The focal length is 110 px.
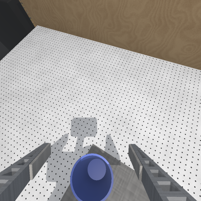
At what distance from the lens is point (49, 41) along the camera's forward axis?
436 mm

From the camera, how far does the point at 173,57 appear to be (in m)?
0.34

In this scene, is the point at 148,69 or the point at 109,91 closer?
the point at 109,91

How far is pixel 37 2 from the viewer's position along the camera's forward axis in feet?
1.26

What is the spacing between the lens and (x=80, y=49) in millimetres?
406

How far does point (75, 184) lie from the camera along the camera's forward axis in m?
0.17

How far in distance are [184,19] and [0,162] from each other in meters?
0.55

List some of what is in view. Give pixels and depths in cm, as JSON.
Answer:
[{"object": "cup", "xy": [91, 178], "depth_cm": 23.6}]

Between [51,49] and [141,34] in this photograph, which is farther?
[51,49]

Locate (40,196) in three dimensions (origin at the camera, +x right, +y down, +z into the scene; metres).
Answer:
(-0.127, 0.204, 0.234)

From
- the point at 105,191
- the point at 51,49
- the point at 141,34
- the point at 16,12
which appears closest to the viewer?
the point at 105,191

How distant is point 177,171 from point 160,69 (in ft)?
0.90

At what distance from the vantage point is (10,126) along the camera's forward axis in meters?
0.30

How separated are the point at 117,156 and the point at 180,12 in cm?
35.5

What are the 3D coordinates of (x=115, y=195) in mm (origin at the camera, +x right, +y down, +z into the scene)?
(31, 194, 225)

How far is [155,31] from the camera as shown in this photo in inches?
11.79

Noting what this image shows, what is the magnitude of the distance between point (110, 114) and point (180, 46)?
271 millimetres

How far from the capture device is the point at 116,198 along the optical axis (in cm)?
22.3
